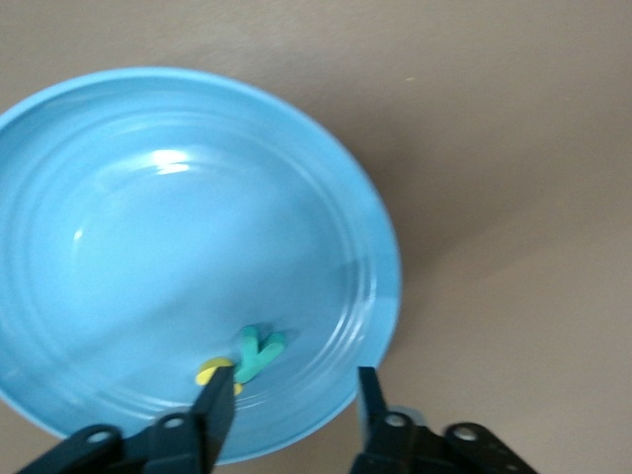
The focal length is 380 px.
The along-axis distance from the fingertips to the blue plate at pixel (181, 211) works out to 19 millimetres.
For the TCP to aim directly at the blue plate, the required in-plane correction is 54 millimetres left and 75 millimetres up.
